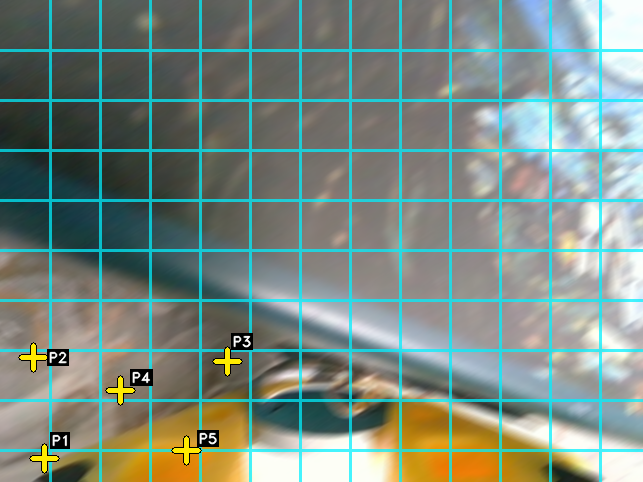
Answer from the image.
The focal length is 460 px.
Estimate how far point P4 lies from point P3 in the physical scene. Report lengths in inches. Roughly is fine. ~1 inch
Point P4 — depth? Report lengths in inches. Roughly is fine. ~4 inches
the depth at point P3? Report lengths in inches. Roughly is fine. ~4 inches
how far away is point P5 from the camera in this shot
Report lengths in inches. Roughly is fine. ~3 inches
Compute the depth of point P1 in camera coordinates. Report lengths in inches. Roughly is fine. ~3 inches
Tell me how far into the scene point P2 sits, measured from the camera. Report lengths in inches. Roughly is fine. ~3 inches
